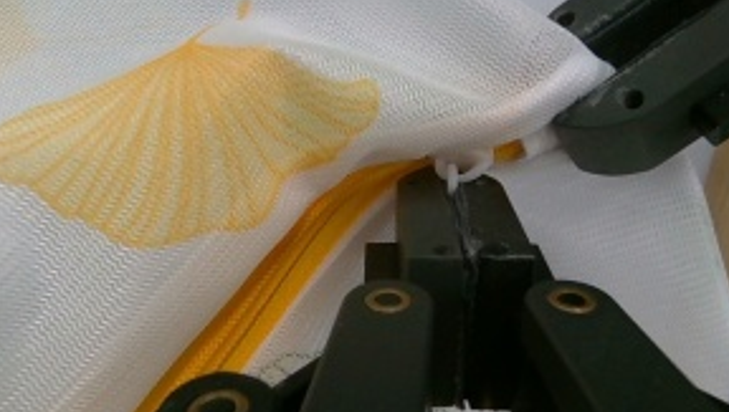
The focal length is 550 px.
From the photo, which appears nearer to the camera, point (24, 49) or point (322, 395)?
point (322, 395)

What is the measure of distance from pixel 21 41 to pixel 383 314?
12.0cm

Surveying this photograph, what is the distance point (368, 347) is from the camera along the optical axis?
0.067 meters

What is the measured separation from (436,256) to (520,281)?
0.013 metres

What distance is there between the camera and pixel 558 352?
0.061m

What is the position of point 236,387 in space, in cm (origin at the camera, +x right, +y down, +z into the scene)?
(-1.4, 2.1, 6.3)

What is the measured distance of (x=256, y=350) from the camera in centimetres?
10.5

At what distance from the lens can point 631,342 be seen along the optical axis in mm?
62

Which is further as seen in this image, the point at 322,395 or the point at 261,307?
the point at 261,307

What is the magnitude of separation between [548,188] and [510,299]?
0.056 m

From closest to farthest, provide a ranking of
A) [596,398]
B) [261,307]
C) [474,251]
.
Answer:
1. [596,398]
2. [474,251]
3. [261,307]

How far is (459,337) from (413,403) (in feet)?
0.084

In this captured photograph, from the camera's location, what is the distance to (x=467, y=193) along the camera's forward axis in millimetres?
97

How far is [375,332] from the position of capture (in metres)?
0.069

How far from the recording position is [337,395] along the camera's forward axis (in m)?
0.060

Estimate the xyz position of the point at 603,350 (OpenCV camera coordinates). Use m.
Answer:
(0.027, 0.016, 0.061)

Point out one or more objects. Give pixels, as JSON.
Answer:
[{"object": "orange zipper", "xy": [272, 294]}]

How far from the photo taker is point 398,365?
0.063 m
